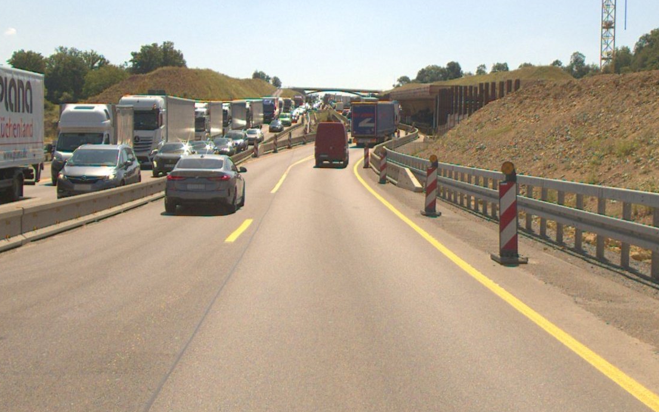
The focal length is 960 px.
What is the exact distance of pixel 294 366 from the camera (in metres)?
7.24

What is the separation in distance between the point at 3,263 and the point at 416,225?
10256 mm

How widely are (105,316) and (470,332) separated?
11.4ft

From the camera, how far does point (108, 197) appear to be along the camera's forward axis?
22616mm

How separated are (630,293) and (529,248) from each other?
5286 mm

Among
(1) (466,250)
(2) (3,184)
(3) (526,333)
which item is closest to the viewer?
(3) (526,333)

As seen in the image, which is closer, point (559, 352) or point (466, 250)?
point (559, 352)

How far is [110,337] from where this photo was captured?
27.2ft

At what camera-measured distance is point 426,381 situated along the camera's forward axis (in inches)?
271

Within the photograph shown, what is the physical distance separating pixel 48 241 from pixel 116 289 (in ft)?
20.3

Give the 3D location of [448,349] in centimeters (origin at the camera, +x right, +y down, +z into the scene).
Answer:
(99, 113, 805)

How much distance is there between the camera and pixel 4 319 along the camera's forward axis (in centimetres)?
914

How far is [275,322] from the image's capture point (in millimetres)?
9212

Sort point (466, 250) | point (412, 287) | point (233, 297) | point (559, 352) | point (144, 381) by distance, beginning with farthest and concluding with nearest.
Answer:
point (466, 250) → point (412, 287) → point (233, 297) → point (559, 352) → point (144, 381)

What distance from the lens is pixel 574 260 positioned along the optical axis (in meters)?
15.7

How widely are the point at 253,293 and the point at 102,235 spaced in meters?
8.18

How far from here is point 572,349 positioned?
8084 millimetres

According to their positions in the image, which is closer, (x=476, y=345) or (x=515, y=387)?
(x=515, y=387)

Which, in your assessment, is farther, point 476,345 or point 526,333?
point 526,333

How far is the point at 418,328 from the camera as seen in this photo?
884cm

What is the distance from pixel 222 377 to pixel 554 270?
8149mm

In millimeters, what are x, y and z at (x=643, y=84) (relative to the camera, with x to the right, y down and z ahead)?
(13727, -5065, 41771)

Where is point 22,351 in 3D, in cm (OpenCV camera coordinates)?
(-244, 110, 776)
